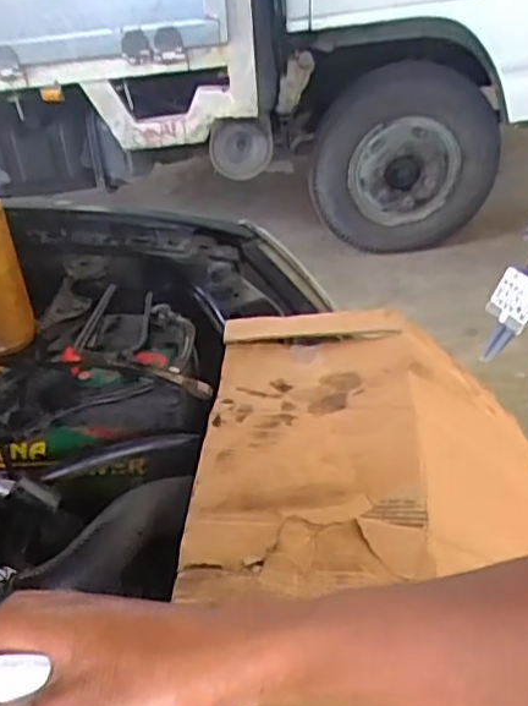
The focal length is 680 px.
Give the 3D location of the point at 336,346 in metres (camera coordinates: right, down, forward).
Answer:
(0.079, -0.005, 0.770)

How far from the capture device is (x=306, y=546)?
0.53 m

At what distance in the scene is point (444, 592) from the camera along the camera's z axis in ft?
1.04

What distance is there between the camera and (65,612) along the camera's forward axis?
269 mm

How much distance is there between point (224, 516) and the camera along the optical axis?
1.811ft

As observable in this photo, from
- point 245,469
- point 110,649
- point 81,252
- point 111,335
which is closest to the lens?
point 110,649

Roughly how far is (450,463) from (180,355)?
0.997 ft

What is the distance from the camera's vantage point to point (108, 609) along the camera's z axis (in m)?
0.27

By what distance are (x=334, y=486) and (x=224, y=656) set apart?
13.66 inches

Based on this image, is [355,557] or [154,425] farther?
[154,425]

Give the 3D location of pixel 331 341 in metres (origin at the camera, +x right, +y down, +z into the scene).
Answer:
(0.074, -0.010, 0.777)

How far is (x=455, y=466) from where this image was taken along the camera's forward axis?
0.66 metres

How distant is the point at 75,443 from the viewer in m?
0.73

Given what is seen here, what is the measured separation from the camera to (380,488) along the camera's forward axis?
23.44 inches

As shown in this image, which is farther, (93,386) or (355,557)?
(93,386)

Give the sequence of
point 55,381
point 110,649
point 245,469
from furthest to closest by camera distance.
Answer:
point 55,381
point 245,469
point 110,649

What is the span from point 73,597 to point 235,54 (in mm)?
2605

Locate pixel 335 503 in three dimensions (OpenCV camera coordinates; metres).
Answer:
(0.060, 0.127, 0.576)

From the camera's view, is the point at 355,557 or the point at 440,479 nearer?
the point at 355,557

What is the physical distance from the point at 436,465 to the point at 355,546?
0.15 metres

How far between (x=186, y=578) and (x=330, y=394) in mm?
270

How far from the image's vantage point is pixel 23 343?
76.3 cm

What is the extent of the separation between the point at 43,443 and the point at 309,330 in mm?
323
